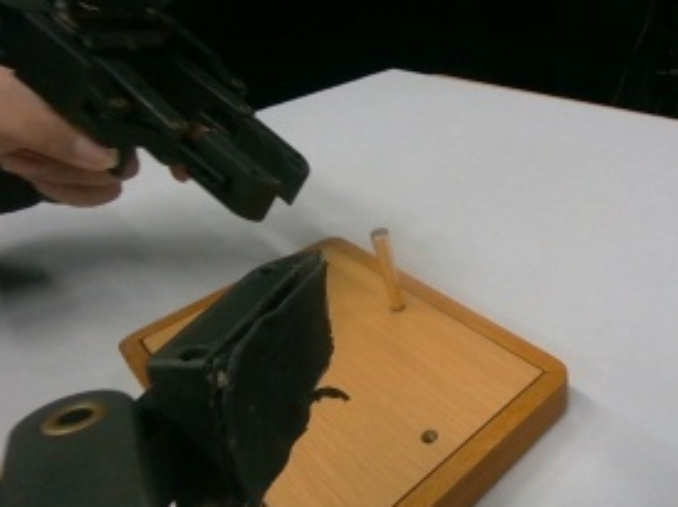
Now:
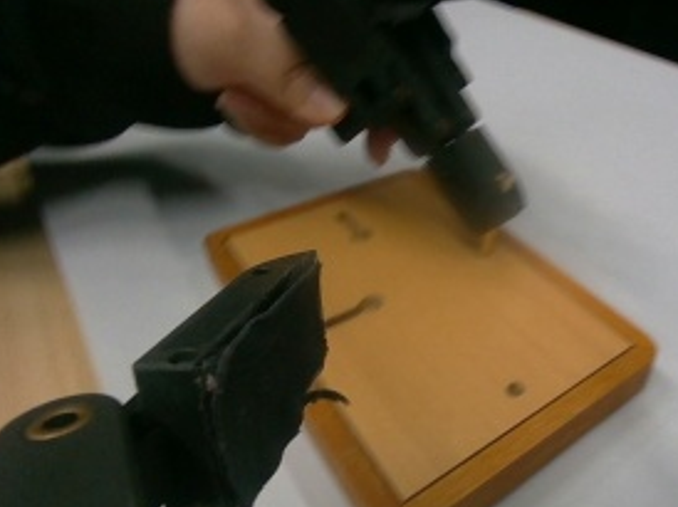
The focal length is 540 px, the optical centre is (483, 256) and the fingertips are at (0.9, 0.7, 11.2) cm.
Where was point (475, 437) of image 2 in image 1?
[389, 492]
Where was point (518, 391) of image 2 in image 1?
[431, 439]
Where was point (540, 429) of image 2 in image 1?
[453, 472]
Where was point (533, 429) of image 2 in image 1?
[446, 473]
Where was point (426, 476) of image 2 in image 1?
out of view
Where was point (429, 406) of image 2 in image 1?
[344, 470]
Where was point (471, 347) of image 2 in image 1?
[384, 403]
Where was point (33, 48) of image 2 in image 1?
out of view
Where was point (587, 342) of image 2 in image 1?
[499, 377]
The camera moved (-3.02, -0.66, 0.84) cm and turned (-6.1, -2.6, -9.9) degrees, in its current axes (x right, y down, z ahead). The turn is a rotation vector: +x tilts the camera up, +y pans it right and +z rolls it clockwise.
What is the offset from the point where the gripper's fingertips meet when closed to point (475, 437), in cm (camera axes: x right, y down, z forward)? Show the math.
Match in image 1: (389, 492)
Lens distortion: small
Without the rotation = (389, 492) rotated by (6.1, 2.6, 9.9) degrees = (385, 409)
Parallax in x = 385 − 475 = -90 px
Pixels from centre = 385 − 483 = -98 px
Depth = (focal length × move right − pixels from centre × move ahead) ÷ parallax = (540 × (-3.02) − (-98) × 0.84) ÷ (-90) = (-1630.8 − (-82.32)) ÷ (-90) = -1548.48 ÷ (-90) = 17.2 cm
Right of the camera = (x − centre x) × depth ÷ focal length = (475 − 483) × 17.2 ÷ 540 = -0.3 cm
Down from the camera = (y − centre y) × depth ÷ focal length = (437 − 256) × 17.2 ÷ 540 = 5.8 cm
Offset = (right, down, depth) − fingertips = (-0.3, 5.8, 17.2) − (0.9, 0.7, 11.2) = (-1.2, 5.1, 6.0) cm
Would the fingertips close on that exact spot? no
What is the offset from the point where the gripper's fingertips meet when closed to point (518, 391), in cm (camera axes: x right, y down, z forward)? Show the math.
Match in image 1: (431, 439)
Lens distortion: small
Without the rotation = (431, 439) rotated by (6.1, 2.6, 9.9) degrees = (432, 367)
Parallax in x = 432 − 518 = -86 px
Pixels from centre = 432 − 483 = -51 px
Depth = (focal length × move right − pixels from centre × move ahead) ÷ parallax = (540 × (-3.02) − (-51) × 0.84) ÷ (-86) = (-1630.8 − (-42.84)) ÷ (-86) = -1587.96 ÷ (-86) = 18.5 cm
Right of the camera = (x − centre x) × depth ÷ focal length = (518 − 483) × 18.5 ÷ 540 = 1.2 cm
Down from the camera = (y − centre y) × depth ÷ focal length = (391 − 256) × 18.5 ÷ 540 = 4.6 cm
Offset = (right, down, depth) − fingertips = (1.2, 4.6, 18.5) − (0.9, 0.7, 11.2) = (0.3, 3.9, 7.3) cm
Would the fingertips close on that exact spot? no
